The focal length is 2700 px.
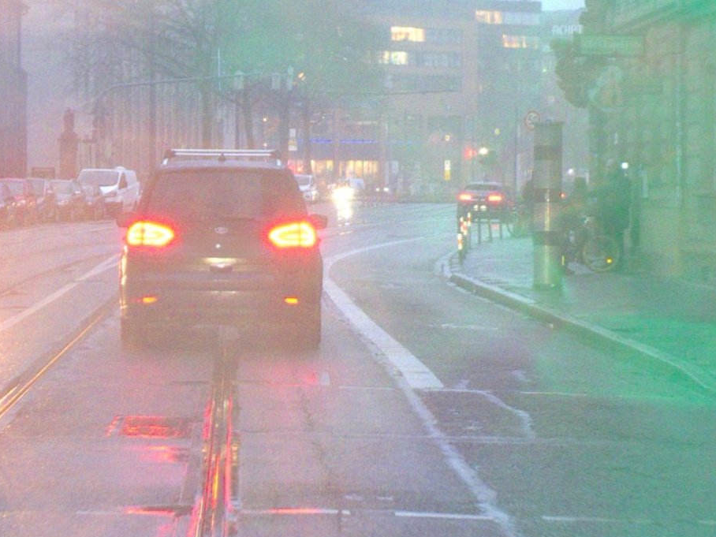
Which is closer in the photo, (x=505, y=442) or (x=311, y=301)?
(x=505, y=442)

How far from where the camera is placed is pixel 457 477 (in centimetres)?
1414

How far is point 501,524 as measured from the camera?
1255 centimetres

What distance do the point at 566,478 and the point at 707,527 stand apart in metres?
1.90

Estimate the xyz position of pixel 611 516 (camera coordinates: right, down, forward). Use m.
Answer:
(1.19, 1.16, 12.80)

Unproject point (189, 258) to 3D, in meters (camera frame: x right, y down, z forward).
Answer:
(-1.48, -0.09, 23.75)

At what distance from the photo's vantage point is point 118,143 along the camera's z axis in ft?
77.7

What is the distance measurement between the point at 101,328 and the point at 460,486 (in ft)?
33.8

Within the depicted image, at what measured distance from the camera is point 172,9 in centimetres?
2345

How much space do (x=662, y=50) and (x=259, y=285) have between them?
21436 millimetres

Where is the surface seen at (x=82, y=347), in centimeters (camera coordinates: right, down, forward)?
(-242, 69, 2370)

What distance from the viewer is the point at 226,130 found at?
77.9 feet

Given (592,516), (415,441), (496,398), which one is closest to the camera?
(592,516)

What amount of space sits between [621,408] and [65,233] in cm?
631

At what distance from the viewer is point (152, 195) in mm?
23700

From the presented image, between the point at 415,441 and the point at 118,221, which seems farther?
the point at 118,221

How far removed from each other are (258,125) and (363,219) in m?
1.24

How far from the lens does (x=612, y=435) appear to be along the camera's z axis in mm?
17047

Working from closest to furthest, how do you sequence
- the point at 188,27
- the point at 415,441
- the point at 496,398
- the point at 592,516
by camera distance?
the point at 592,516 → the point at 415,441 → the point at 496,398 → the point at 188,27

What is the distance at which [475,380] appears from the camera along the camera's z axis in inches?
836

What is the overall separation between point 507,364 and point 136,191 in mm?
3597

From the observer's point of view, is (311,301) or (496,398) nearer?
(496,398)

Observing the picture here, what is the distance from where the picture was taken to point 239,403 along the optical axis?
23.8 meters
